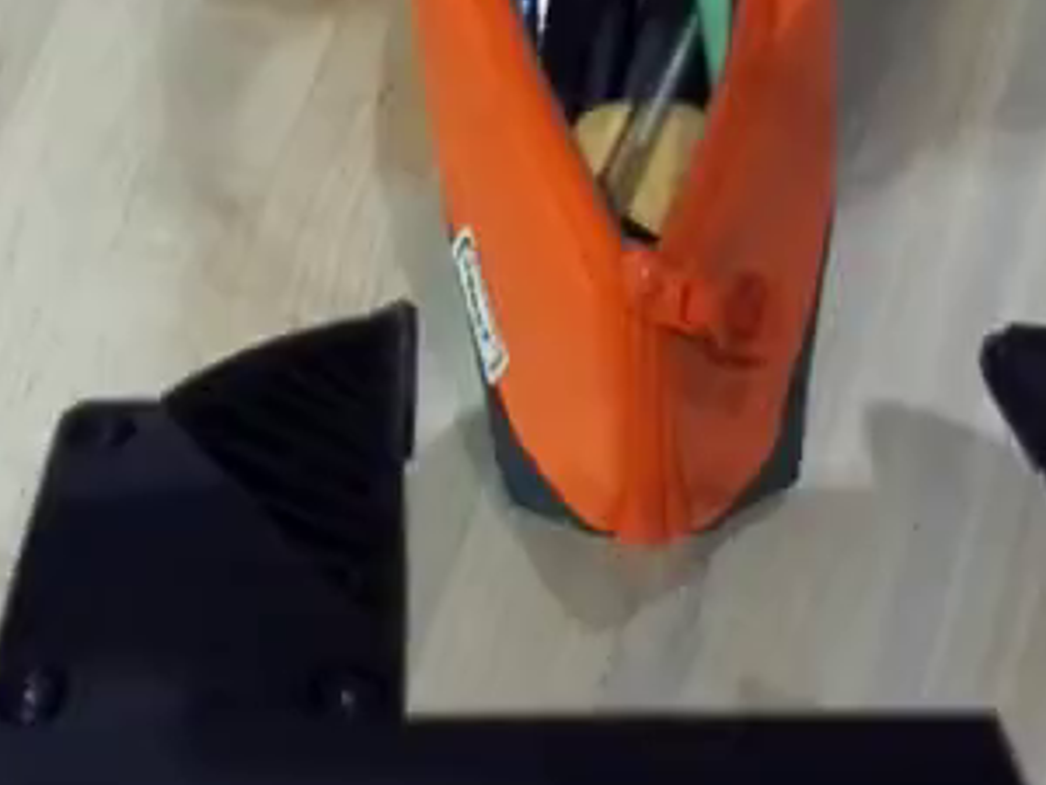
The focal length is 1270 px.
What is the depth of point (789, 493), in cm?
33.9
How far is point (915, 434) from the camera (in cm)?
33.7
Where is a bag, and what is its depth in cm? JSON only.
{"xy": [639, 315], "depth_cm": 26.0}
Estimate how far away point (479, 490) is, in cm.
35.2
